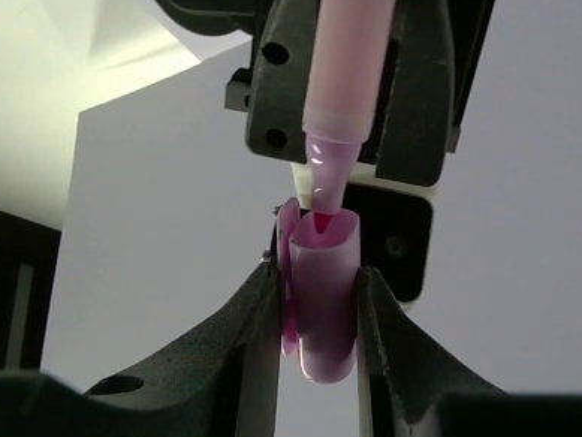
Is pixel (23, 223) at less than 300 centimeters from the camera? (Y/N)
Y
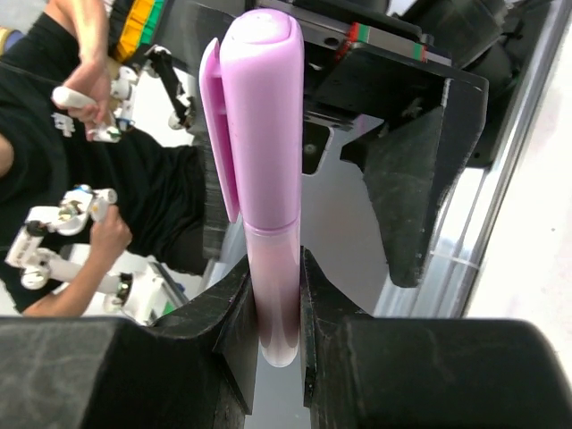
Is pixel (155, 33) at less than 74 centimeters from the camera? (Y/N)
N
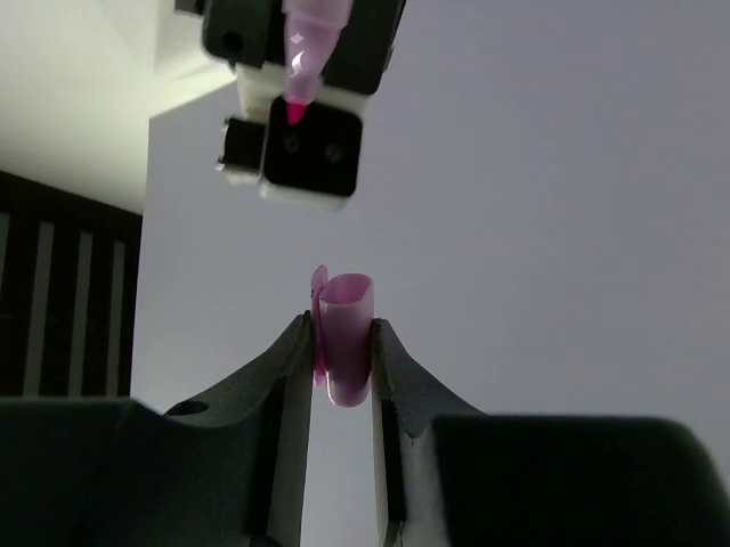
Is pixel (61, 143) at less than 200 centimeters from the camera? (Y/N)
Y
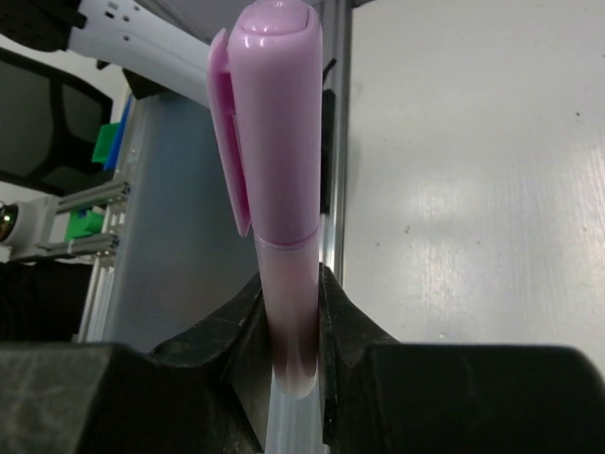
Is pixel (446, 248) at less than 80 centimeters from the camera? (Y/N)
Y
